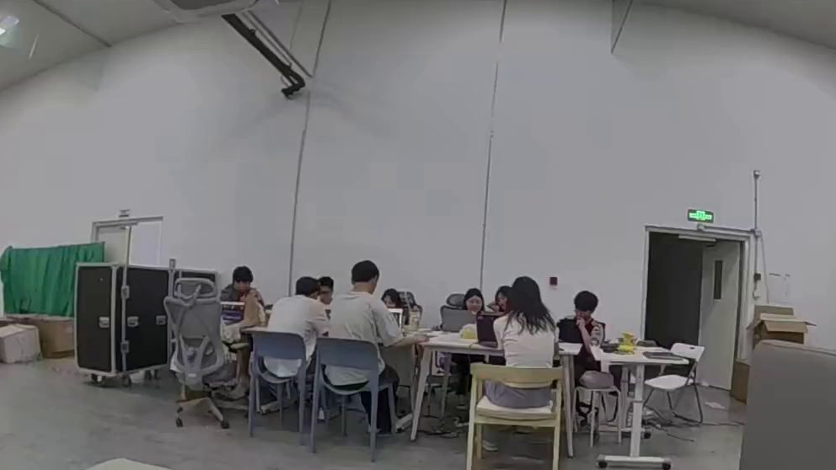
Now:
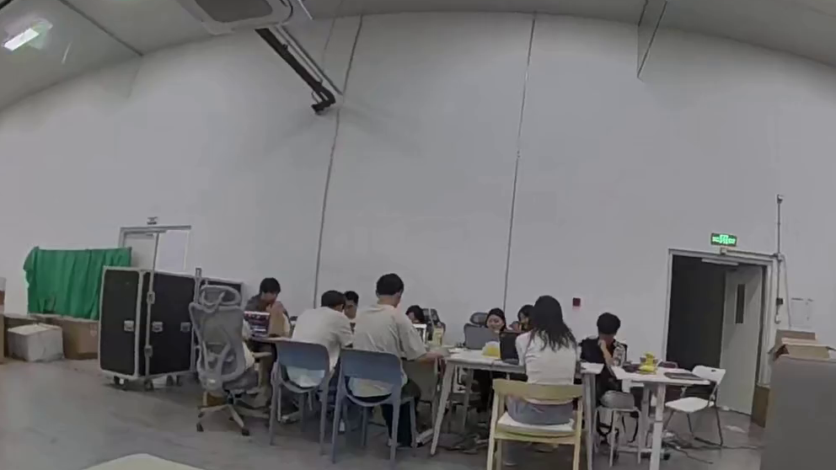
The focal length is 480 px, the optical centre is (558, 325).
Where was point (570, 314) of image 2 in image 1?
[548, 294]
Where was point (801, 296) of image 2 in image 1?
[778, 271]
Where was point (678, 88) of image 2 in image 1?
[653, 63]
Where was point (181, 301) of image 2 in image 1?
[156, 295]
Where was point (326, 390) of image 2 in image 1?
[304, 379]
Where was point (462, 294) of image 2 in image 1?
[436, 274]
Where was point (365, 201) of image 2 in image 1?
[337, 185]
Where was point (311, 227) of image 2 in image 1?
[284, 214]
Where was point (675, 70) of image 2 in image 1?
[649, 46]
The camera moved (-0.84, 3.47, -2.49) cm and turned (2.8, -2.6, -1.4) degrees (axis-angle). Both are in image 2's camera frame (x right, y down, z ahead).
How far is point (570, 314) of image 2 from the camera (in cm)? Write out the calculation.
Match in image 1: (548, 294)
Lens distortion: small
Corrected for the turn = (548, 294) rotated by (-2.8, 2.6, 1.4) degrees = (570, 318)
Shift in y = 318 - 314 = 4 px, too small to triangulate
Depth ≈ 603.9 cm
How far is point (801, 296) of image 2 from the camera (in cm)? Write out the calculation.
Match in image 1: (778, 271)
Lens distortion: too large to triangulate
Depth ≈ 620.4 cm
